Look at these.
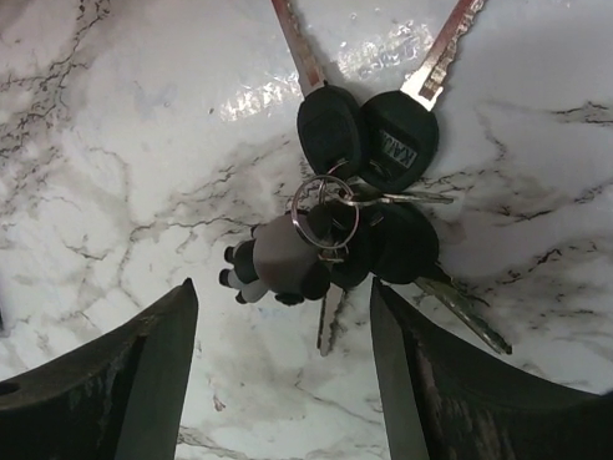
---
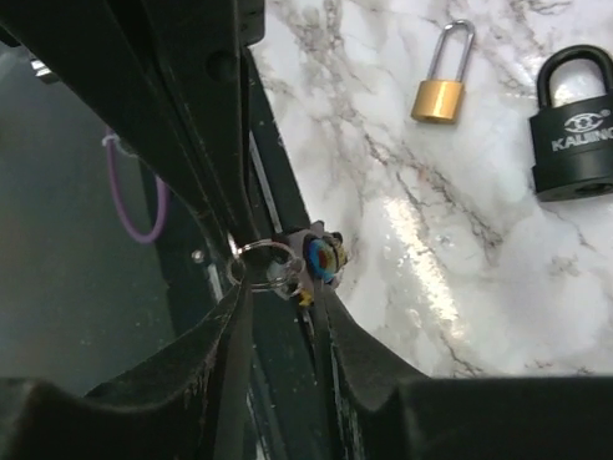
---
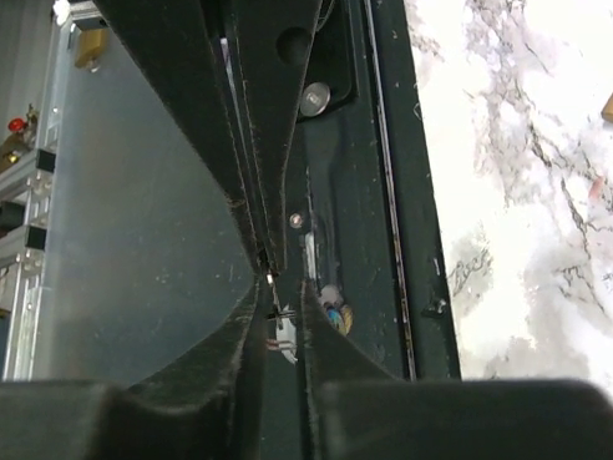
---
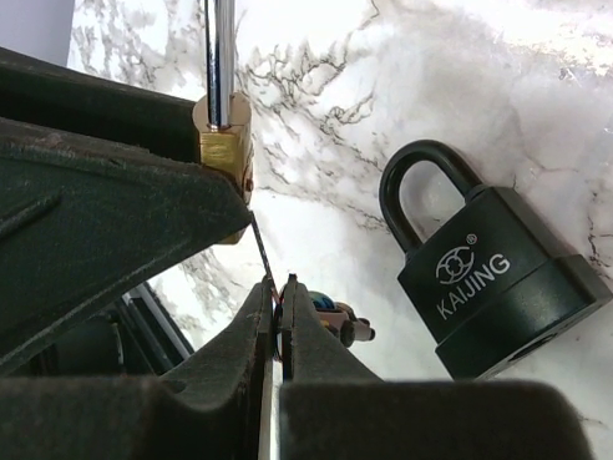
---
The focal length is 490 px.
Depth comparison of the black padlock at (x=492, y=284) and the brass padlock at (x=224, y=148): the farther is the black padlock.
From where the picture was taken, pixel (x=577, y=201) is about 0.160 m away.
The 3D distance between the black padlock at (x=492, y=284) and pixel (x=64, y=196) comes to 0.125 m.
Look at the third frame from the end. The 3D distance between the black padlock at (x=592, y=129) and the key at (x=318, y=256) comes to 0.179 m.
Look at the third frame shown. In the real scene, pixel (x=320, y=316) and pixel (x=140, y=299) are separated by 0.423 m, point to point.
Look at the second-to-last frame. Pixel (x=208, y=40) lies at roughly 0.099 m from the camera.
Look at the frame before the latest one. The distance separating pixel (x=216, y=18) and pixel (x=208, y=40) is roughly 0.005 m.
